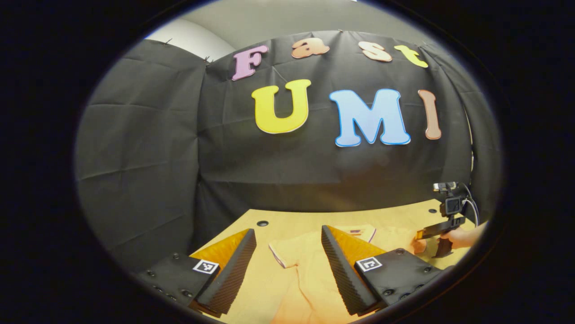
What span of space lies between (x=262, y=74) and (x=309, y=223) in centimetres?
101.0

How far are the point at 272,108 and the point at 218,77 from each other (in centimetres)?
66.1

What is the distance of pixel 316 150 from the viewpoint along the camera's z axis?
0.690 meters

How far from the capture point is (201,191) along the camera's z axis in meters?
0.928

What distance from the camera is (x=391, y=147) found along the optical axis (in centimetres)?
57.5

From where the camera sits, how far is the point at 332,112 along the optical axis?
648 millimetres

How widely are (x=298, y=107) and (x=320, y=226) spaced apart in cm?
67.0

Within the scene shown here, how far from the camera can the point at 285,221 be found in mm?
659

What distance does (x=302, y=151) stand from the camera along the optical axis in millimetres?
709

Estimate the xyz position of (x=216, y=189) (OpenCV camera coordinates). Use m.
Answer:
(-0.483, 0.184, 0.884)

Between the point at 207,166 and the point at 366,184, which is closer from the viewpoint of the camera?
the point at 366,184

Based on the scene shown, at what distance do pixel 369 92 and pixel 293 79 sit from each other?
431 mm

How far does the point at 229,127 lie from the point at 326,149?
1.957 feet

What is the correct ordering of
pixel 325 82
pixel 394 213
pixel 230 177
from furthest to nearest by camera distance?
pixel 230 177
pixel 325 82
pixel 394 213

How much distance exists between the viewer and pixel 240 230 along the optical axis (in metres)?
0.574

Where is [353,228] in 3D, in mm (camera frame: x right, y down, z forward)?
(273, 292, 498)

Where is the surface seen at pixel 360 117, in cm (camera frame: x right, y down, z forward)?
(36.1, -27.2, 60.7)

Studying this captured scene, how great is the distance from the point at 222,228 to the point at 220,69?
145.2 cm

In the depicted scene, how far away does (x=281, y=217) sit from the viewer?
2.313 feet

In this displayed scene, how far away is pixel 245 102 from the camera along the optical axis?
77.8 cm

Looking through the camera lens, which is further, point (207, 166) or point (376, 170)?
point (207, 166)

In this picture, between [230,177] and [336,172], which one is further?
[230,177]

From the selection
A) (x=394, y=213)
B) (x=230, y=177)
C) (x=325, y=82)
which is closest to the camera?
(x=394, y=213)
